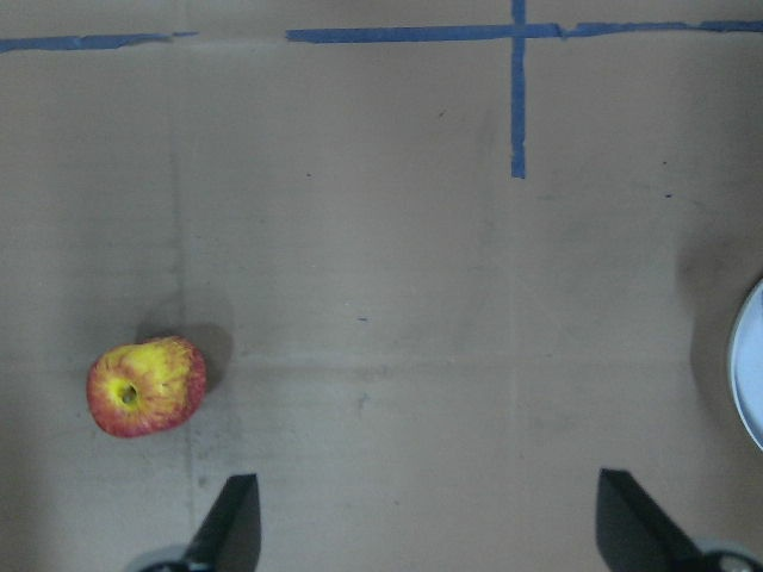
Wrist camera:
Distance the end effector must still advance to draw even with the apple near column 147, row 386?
18.7cm more.
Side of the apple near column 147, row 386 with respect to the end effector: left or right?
Left, as far as I can tell.
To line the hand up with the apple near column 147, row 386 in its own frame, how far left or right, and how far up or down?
You'd move 16.2cm to the left and 2.7cm down.
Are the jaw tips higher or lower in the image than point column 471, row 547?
The jaw tips are higher in the image.
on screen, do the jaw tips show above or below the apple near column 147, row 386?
The jaw tips appear below the apple near column 147, row 386 in the camera image.
